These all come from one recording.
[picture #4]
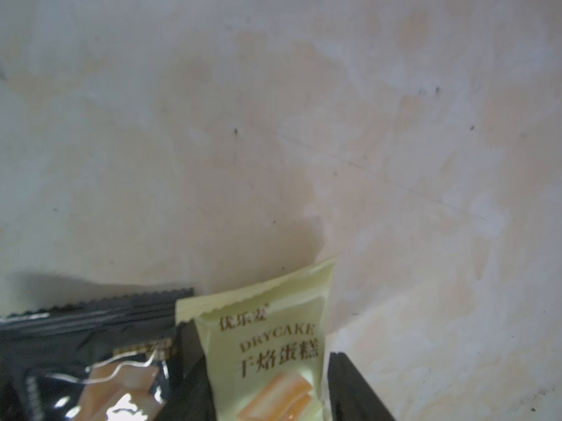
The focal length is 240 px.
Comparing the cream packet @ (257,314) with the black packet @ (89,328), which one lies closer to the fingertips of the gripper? the cream packet
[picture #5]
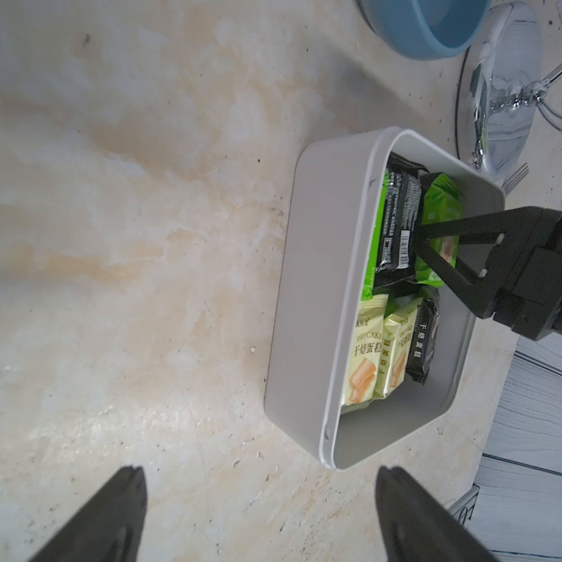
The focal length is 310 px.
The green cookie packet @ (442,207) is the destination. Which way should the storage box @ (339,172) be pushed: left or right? right
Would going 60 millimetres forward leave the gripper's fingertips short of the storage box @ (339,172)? yes
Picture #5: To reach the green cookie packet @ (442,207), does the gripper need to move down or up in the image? up
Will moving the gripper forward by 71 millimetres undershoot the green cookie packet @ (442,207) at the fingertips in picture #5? yes
